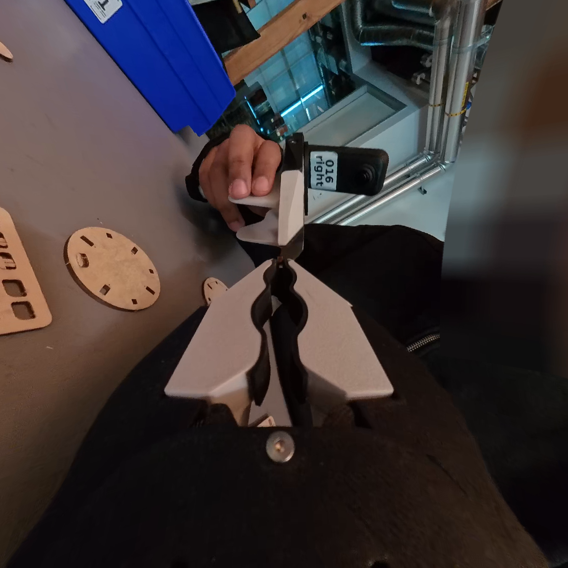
- camera-nearest of the point at (548,409) and the point at (234,311): the point at (234,311)
- the point at (109,292) camera distance: 0.123 metres
- distance between the point at (397,12) and the point at (109,292): 3.830 metres
- the point at (397,12) z-depth: 2.440 metres
- how much farther the point at (411,78) is than the point at (428,28): 0.540 metres
- the point at (290,388) depth: 0.264 metres
- 3D dist the point at (234,311) to the point at (290,388): 0.203 metres
